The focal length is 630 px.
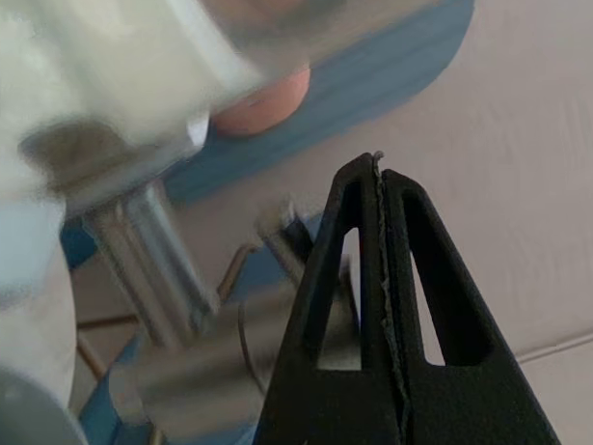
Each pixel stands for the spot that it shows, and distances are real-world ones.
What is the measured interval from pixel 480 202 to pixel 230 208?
43.2 cm

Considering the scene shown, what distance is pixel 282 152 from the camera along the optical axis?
1067mm

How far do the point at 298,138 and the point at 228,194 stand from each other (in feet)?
0.56

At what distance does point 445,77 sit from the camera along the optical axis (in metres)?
0.94

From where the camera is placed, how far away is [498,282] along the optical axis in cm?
103.8

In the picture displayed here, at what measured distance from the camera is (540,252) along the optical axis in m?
1.01

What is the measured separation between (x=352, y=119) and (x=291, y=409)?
960mm

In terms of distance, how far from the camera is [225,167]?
3.617ft

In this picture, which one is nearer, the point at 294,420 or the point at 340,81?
the point at 294,420

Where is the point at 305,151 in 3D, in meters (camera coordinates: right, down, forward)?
(0.015, -0.120, 1.058)

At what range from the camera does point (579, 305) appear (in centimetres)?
102.4

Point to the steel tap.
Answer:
(175, 373)

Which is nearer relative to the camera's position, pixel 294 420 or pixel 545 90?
pixel 294 420

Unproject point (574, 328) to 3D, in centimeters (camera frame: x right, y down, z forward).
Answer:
(46.2, 17.6, 103.9)

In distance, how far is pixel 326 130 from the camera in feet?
3.40

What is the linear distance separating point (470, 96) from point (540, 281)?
12.92 inches

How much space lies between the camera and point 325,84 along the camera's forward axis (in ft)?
3.29
